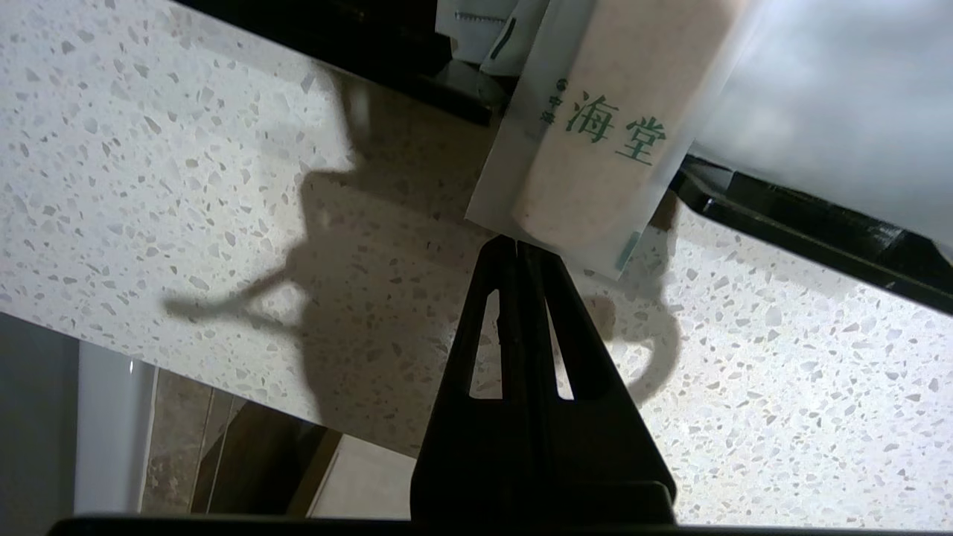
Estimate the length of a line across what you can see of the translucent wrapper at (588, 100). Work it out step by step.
Actual size ≈ 3.9 cm
Endpoints: (522, 74), (691, 142)
Size in pixels = √((691 - 522)² + (142 - 74)²) = 182 px
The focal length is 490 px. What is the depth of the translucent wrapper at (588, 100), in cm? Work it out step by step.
Distance from the camera = focal length · actual size / size in pixels = 490 · 3.9 / 182 = 10.5 cm
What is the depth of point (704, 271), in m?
0.15
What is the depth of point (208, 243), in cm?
16.3
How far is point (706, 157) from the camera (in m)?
0.11
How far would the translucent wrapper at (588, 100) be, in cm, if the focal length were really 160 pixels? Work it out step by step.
Distance from the camera = focal length · actual size / size in pixels = 160 · 3.9 / 182 = 3.4 cm
